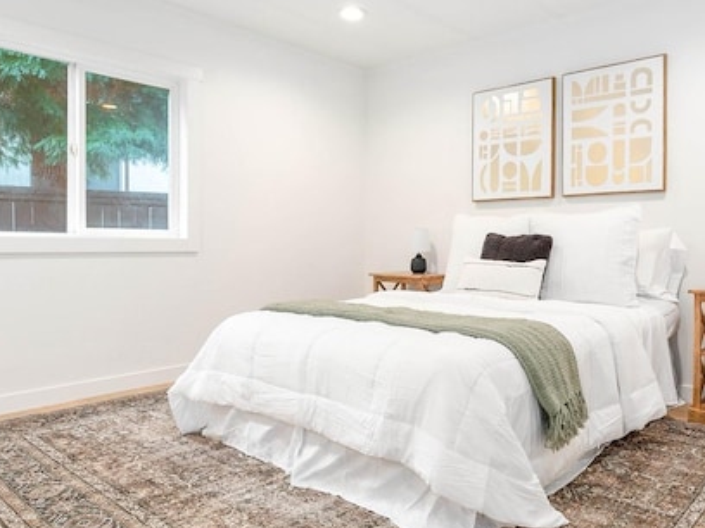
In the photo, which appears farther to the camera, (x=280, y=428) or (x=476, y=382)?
(x=280, y=428)

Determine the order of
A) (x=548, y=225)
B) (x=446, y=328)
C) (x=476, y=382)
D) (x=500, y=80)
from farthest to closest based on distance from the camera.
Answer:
1. (x=500, y=80)
2. (x=548, y=225)
3. (x=446, y=328)
4. (x=476, y=382)

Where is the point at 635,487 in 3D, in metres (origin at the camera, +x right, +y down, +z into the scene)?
(1.04, 0.82, 2.07)

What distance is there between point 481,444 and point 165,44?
10.9 feet

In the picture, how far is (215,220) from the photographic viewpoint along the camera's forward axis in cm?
419

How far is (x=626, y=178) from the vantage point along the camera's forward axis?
3465 mm

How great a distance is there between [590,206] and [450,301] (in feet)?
4.23

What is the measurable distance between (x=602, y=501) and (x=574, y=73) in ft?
9.13

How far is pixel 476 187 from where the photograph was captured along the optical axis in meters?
4.29

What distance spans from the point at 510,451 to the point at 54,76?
332cm

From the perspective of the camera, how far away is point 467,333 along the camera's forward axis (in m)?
2.12

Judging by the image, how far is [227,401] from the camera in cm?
256

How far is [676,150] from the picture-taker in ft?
10.7

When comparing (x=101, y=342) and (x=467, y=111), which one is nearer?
(x=101, y=342)

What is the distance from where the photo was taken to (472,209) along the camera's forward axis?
4352 mm

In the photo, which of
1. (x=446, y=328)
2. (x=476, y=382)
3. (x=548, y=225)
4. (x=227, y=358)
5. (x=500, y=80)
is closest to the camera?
(x=476, y=382)

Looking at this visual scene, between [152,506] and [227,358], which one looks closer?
[152,506]

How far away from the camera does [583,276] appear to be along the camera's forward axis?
3144 millimetres

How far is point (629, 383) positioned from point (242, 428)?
5.54 ft

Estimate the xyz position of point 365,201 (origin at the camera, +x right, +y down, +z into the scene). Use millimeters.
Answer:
(127, -561, 5165)

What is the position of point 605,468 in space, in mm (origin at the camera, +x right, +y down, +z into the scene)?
(1008, 814, 2250)

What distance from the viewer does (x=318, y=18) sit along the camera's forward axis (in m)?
4.01

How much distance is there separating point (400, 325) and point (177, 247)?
2.17 m
